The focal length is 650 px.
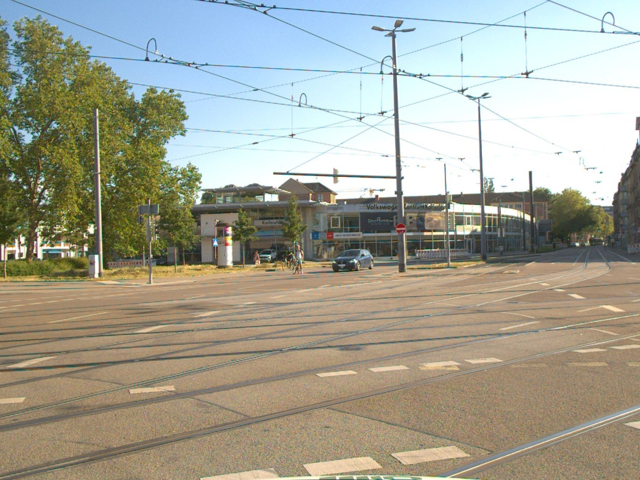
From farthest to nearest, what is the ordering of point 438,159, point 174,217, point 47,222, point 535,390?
point 47,222 > point 174,217 > point 438,159 > point 535,390

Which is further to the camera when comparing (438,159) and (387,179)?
(387,179)

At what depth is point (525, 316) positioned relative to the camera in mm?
13399

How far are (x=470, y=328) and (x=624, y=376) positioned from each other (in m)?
4.62

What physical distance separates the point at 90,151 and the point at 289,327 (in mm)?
42831

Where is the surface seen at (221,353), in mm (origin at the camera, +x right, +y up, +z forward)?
(-1522, -1663, 10036)

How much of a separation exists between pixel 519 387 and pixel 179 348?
576 cm

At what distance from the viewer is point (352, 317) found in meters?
14.5

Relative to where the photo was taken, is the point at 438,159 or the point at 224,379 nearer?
the point at 224,379

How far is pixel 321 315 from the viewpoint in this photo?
15.1 m

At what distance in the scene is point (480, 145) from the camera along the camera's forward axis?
58.1m

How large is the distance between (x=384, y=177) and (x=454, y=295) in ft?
61.6

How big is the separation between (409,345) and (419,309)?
5.85m

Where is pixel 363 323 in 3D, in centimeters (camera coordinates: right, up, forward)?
(89, -163, 1323)

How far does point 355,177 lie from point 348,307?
73.1ft

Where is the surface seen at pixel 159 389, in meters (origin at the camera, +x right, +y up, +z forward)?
(-1.81, -1.61, 7.37)

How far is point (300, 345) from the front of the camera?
10.5 metres

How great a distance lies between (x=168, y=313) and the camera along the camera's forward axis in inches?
664

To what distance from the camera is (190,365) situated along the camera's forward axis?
8.86 m

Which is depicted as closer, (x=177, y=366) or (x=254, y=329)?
(x=177, y=366)

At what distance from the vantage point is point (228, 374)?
8.15 m

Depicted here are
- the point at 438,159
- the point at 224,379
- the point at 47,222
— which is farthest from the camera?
the point at 47,222

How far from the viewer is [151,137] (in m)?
61.8
